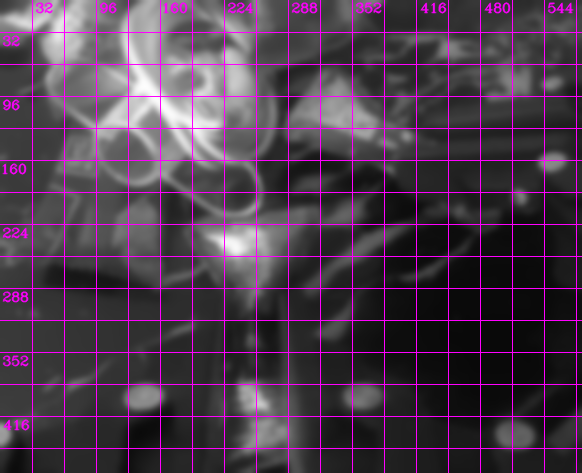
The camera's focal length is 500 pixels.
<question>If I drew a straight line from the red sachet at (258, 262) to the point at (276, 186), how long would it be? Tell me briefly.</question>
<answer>I'd say 0.043 metres.</answer>
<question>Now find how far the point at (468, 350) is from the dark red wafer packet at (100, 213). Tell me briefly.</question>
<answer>approx 0.117 metres</answer>
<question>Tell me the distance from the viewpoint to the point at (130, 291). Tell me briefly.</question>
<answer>0.137 metres.</answer>
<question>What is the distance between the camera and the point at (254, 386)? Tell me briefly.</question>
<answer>Close to 0.105 metres.</answer>
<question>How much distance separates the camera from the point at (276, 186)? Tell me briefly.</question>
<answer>Approximately 0.158 metres.</answer>
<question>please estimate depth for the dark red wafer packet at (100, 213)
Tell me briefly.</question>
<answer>Its depth is about 0.132 metres.</answer>
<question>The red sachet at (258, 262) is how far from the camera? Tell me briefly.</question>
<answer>The camera is 0.121 metres from the red sachet at (258, 262).</answer>
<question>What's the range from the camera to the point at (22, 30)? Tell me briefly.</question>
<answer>About 0.150 metres from the camera.</answer>
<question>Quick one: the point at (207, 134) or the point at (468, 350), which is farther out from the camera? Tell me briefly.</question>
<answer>The point at (468, 350) is deeper.</answer>
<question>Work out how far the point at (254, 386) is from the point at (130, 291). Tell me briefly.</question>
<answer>About 0.052 metres.</answer>
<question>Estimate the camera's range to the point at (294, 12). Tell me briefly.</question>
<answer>The depth is 0.151 metres.</answer>
